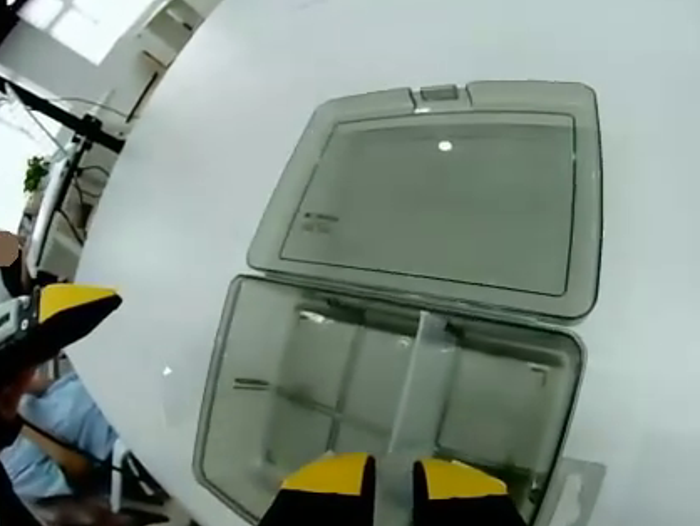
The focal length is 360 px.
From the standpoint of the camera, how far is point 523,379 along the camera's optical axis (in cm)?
12.9

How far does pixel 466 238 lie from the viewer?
5.58 inches

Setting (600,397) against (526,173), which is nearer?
(600,397)

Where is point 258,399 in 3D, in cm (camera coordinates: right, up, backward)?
(-5.4, -7.7, -18.9)

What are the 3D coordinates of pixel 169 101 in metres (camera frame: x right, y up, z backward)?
(-0.324, 0.290, -0.524)

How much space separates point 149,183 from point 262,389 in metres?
0.372

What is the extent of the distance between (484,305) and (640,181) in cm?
10.8

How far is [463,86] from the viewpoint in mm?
159

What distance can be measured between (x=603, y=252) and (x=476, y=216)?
62 millimetres

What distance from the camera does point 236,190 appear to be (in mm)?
285

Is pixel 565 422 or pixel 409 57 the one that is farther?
pixel 409 57

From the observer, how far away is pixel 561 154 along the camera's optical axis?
0.428 ft

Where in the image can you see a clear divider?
(426,376)

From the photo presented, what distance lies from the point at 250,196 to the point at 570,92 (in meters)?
0.230

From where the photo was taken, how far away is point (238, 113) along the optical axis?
34.0cm

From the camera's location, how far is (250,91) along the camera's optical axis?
347mm

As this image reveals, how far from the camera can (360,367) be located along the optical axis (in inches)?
6.77
